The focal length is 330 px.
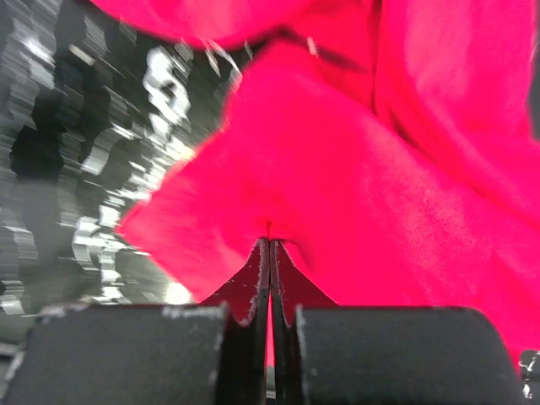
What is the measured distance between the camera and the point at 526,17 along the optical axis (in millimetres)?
179

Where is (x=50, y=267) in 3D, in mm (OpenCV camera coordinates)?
(-164, 45, 240)

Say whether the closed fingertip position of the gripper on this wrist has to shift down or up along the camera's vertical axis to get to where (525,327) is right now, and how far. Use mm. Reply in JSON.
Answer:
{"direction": "down", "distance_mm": 57}

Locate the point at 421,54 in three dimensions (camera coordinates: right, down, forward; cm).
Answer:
(8.0, -8.2, 17.6)

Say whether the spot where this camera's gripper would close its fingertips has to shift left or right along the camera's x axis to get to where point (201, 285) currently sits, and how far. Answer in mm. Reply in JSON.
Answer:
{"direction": "left", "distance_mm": 48}

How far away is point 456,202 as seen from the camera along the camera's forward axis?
0.618 ft

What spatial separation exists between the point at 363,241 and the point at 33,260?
0.770 feet

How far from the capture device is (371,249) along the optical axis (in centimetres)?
19.4

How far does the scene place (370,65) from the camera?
19.9 centimetres

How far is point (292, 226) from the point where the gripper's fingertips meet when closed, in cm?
5.5

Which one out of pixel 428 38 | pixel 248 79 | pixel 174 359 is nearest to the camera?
pixel 174 359

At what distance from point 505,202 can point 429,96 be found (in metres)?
0.076

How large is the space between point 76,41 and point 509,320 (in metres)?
0.330

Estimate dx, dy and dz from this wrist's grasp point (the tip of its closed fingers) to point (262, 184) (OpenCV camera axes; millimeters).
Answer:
(-5, -32, 50)

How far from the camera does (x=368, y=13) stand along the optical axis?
196mm

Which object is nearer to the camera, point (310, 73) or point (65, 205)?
point (310, 73)

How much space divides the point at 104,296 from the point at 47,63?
16.5cm

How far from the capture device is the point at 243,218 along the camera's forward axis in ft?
0.706

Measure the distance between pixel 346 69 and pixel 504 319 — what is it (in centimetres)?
18.4

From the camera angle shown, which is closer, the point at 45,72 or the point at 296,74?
the point at 296,74

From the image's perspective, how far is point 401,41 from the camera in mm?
175

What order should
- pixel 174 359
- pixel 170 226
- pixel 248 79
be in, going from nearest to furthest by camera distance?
pixel 174 359, pixel 248 79, pixel 170 226

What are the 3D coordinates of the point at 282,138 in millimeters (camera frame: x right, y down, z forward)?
(5, -39, 192)

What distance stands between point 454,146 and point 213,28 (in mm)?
153

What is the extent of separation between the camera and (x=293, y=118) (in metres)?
0.190

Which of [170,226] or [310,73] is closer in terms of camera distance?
[310,73]

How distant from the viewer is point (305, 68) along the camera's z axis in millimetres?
194
